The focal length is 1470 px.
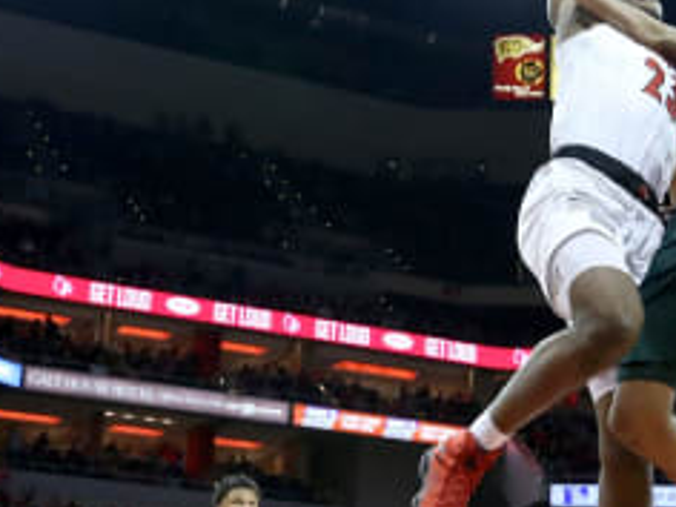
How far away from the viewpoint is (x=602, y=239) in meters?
4.34

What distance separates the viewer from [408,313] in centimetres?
3491

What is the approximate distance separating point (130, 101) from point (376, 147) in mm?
6251

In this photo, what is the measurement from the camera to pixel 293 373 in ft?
118

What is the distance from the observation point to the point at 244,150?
36.9 m

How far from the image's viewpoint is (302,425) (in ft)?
105

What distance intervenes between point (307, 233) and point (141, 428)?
6070 mm

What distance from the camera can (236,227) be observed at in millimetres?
35574

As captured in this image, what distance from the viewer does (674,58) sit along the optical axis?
4.58 metres

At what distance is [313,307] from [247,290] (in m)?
1.69

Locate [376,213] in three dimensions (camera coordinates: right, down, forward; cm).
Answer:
(100, -100, 3705)

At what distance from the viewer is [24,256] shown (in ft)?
103

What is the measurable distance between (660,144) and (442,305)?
3139 centimetres

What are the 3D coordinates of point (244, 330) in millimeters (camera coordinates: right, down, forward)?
(-2016, 1723, 33172)

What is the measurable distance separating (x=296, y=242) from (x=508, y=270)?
5.30 meters

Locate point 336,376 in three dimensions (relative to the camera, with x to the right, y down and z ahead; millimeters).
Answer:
(-8, 3073, 36908)

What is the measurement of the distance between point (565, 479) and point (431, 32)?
1182 cm

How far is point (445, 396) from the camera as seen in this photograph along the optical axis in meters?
36.9
